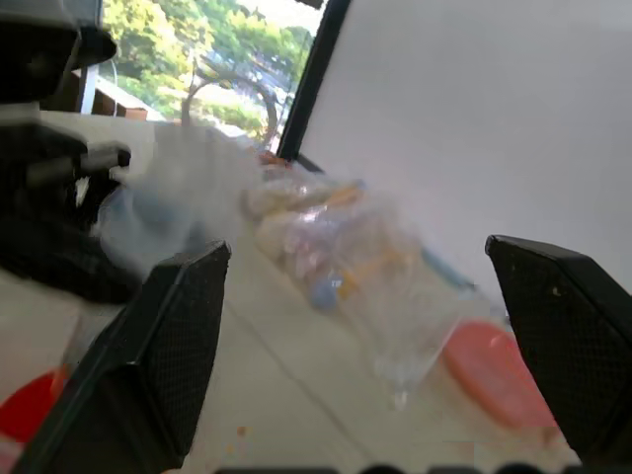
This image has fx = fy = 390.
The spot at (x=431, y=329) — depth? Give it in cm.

43.0 centimetres

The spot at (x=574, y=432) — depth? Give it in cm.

7.0 centimetres

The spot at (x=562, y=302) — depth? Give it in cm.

7.2 centimetres

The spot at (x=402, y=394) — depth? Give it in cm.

37.9 centimetres

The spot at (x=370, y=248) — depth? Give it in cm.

52.2 centimetres

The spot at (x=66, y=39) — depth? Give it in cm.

15.7 centimetres

